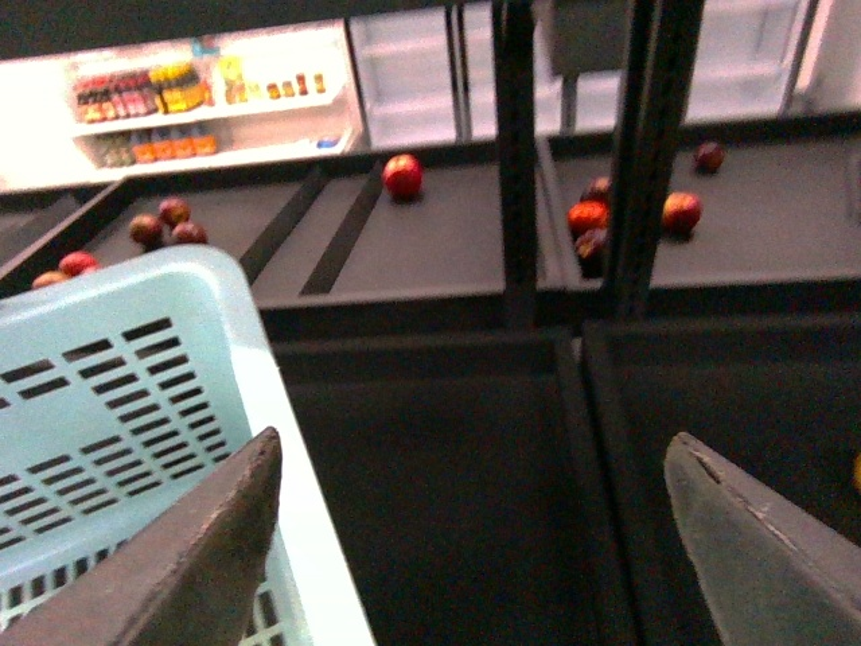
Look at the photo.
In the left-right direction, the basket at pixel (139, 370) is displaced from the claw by 169 mm to the left.
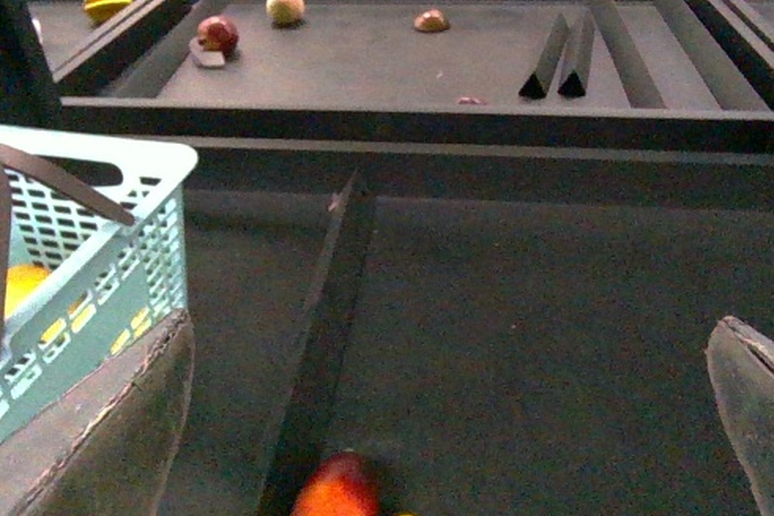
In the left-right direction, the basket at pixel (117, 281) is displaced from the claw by 215 mm to the left.
